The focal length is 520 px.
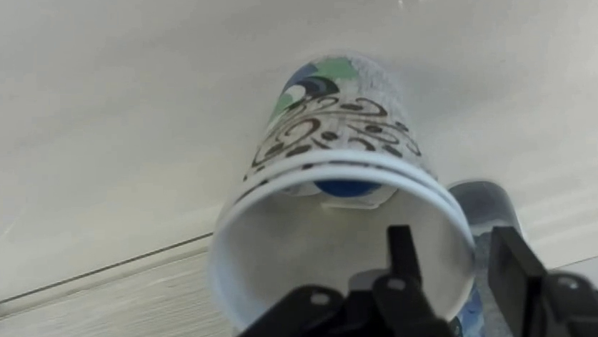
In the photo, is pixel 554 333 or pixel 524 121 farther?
pixel 524 121

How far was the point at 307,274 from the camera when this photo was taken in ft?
0.739

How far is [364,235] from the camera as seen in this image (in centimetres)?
24.1

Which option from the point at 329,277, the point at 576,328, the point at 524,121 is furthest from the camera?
the point at 524,121

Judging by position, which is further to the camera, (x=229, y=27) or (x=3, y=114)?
(x=3, y=114)

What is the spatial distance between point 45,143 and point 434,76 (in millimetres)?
208

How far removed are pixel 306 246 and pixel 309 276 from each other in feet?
0.059

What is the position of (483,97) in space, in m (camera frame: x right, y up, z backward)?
(0.096, 0.037, -0.265)

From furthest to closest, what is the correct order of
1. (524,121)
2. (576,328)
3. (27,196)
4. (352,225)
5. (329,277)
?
(27,196) → (524,121) → (352,225) → (329,277) → (576,328)

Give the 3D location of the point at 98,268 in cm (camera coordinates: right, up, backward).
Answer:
(-12.7, -6.5, -35.1)

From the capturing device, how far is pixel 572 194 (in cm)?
29.7

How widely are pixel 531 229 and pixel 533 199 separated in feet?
0.080

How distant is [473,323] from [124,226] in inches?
8.34

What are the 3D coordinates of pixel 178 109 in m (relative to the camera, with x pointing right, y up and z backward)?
(-0.061, 0.030, -0.281)

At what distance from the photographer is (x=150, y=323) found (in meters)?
0.301

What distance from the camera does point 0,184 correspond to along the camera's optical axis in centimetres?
31.5

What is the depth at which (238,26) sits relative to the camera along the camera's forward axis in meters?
0.253

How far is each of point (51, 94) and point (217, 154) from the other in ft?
0.278

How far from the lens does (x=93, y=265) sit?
0.350 m

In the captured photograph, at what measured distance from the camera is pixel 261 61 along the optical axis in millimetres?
262

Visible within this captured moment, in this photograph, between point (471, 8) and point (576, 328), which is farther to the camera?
point (471, 8)

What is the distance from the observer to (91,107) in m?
0.283

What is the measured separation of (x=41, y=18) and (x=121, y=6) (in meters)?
0.038
